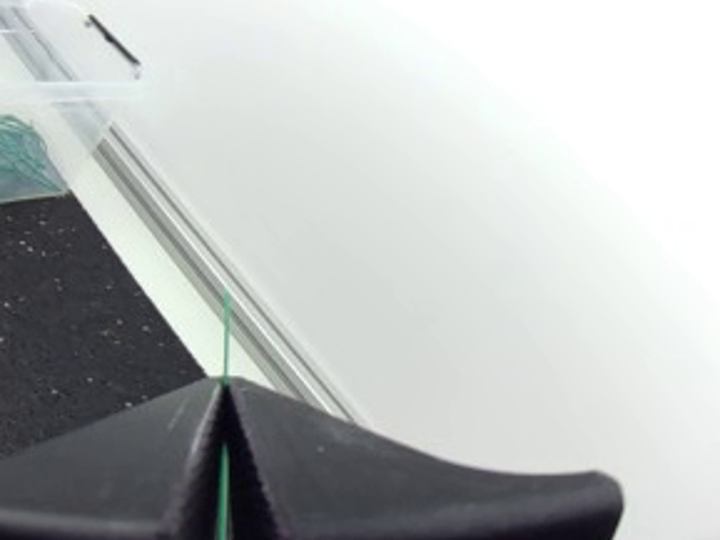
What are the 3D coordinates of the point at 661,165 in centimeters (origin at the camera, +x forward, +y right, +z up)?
(44.9, 27.4, 8.6)

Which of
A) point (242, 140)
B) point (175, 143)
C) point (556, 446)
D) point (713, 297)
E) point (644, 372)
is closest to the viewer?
point (713, 297)

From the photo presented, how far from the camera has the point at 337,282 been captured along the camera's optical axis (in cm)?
62.6

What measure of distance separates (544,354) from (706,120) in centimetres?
26.8

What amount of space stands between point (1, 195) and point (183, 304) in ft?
0.79

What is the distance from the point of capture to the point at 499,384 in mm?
563

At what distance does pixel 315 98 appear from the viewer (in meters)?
0.59

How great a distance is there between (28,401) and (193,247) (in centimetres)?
29.5

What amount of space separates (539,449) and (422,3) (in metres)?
0.46

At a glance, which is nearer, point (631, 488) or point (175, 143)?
point (631, 488)

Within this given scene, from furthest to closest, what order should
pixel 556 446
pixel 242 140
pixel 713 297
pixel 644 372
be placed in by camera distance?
pixel 242 140
pixel 556 446
pixel 644 372
pixel 713 297

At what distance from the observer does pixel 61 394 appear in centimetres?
43.3

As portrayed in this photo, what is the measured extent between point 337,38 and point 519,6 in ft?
0.64

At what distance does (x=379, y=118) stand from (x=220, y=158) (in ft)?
0.71

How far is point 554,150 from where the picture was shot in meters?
0.49

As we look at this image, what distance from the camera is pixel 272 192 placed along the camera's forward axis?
2.093 feet

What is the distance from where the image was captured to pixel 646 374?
491mm

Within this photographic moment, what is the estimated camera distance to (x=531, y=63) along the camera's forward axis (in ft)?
1.58

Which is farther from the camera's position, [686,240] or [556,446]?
[556,446]

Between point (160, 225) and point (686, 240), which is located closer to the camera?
point (686, 240)

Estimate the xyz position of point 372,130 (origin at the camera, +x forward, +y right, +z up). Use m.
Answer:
(0.567, 0.015, 0.141)

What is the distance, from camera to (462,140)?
1.733 feet

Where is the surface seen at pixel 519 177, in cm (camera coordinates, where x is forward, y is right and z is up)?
(51.3, 15.2, 8.3)
